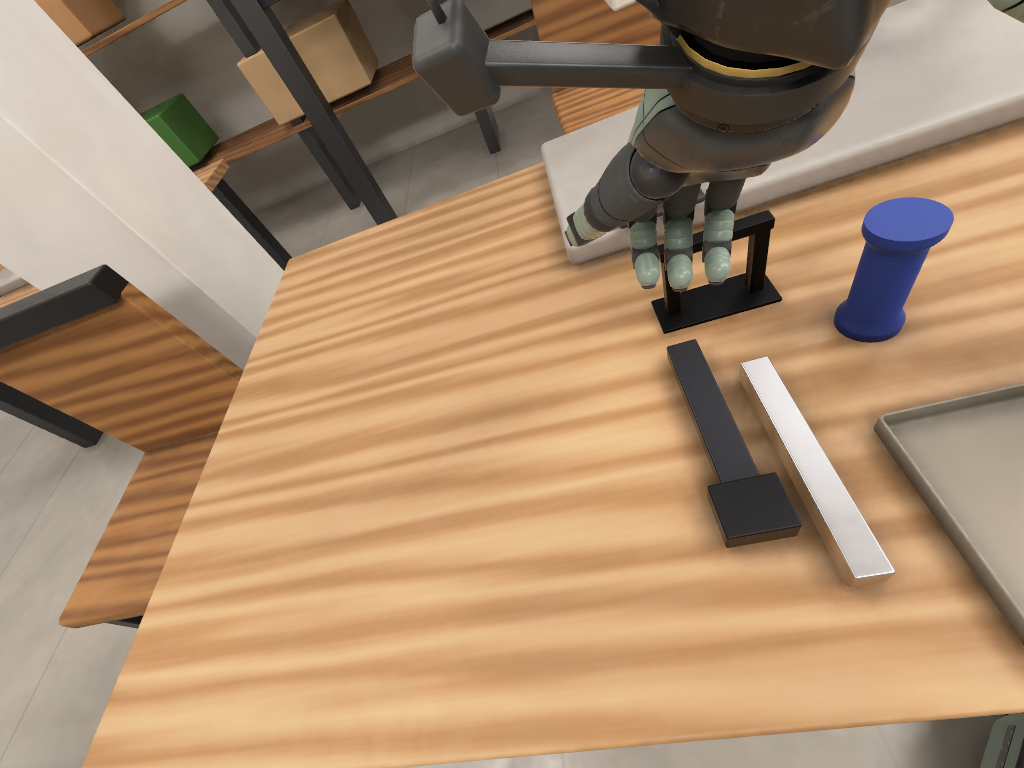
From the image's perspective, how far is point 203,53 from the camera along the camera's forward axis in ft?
9.07

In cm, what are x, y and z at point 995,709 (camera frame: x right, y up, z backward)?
(31.8, -21.4, -29.3)

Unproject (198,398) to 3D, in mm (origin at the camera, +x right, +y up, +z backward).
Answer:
(-738, -34, -1049)

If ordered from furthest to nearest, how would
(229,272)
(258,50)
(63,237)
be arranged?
1. (258,50)
2. (229,272)
3. (63,237)

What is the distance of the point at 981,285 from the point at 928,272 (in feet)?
0.15

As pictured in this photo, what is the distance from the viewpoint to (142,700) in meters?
0.50

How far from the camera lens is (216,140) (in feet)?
9.35

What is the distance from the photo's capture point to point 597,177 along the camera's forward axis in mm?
743

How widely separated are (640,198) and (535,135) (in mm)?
2856

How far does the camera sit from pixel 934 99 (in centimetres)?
58.4

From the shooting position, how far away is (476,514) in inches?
19.76

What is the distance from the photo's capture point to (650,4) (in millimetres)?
135

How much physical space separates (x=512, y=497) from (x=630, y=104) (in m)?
1.46

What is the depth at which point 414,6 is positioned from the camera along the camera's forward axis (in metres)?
2.67

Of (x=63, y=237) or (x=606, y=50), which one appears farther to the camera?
(x=63, y=237)

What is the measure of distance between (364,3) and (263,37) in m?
1.09

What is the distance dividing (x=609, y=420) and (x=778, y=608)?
233 mm

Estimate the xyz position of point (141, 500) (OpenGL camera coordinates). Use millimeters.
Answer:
(-908, -286, -1091)

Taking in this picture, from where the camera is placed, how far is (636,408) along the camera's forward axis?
51.3 centimetres

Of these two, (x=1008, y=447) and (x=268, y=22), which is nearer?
(x=1008, y=447)

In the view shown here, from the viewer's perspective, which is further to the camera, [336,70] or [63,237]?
[336,70]

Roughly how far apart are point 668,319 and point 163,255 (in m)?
1.11

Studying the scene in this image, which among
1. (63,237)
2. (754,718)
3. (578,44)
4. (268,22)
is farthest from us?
(268,22)
